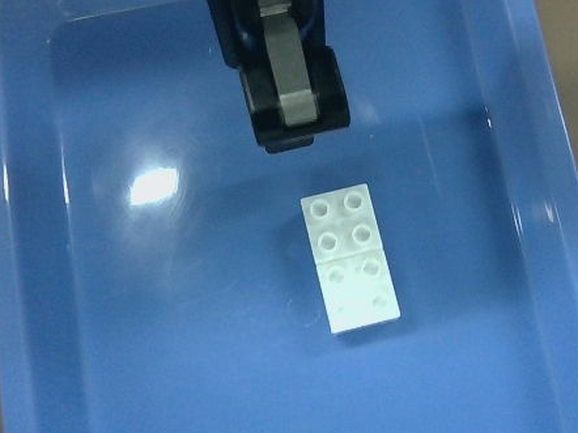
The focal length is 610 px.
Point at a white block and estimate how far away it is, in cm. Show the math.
Location: (352, 270)
Opposite edges: (333, 191), (366, 324)
Apparent size = sqrt((366 - 333)**2 + (324 - 191)**2) = 137 px
Real size ~ 6.3 cm
Depth = focal length * real size / apparent size = 610 * 6.3 / 137 = 28.1 cm
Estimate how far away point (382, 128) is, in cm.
30.5
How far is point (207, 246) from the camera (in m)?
0.30
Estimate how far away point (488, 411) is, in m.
0.28
